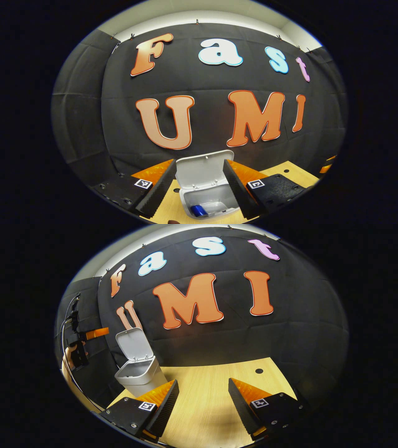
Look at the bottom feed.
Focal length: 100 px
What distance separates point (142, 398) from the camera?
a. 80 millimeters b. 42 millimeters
a
